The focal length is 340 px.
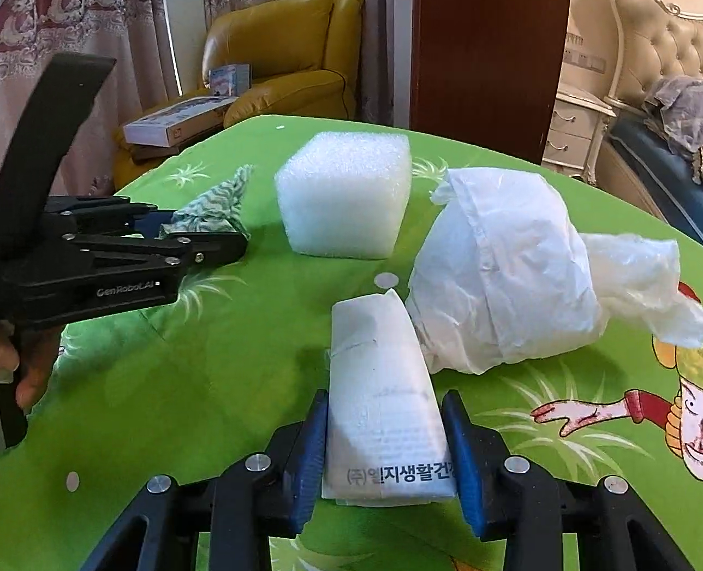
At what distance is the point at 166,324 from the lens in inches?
6.40

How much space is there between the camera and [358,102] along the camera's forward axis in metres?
1.497

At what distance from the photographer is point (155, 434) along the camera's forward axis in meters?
0.118

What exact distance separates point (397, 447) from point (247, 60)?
1644 millimetres

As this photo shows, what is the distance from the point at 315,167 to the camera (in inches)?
6.46

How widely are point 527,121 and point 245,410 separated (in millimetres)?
628

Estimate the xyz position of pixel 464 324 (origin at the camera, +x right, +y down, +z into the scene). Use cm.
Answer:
(3.9, 1.3, 11.0)

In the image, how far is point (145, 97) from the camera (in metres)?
1.240

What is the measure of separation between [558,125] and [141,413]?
152.0cm

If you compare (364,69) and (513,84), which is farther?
(364,69)

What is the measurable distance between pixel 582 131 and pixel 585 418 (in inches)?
57.48

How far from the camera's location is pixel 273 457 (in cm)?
7.8

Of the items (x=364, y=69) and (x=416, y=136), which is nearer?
(x=416, y=136)

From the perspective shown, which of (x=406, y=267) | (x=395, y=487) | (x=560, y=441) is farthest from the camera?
(x=406, y=267)

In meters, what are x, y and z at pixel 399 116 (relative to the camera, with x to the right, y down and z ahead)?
(0.201, -0.778, 1.389)

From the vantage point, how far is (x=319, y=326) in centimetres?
15.2

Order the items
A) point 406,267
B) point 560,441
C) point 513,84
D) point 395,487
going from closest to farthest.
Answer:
point 395,487 < point 560,441 < point 406,267 < point 513,84

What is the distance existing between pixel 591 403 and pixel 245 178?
0.217 m

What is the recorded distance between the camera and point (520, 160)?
0.269 m

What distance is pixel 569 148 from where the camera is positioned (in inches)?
44.18

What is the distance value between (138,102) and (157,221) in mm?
1645

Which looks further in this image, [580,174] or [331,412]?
[580,174]

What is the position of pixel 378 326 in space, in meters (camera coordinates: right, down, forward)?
(0.009, 0.013, 0.110)
